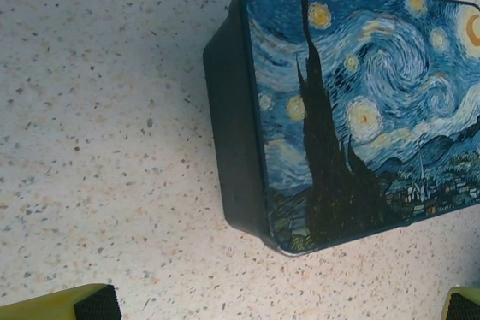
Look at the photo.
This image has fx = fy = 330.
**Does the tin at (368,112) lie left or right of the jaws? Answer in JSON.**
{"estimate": "right"}

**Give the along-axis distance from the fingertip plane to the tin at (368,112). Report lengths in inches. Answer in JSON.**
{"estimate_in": 4}

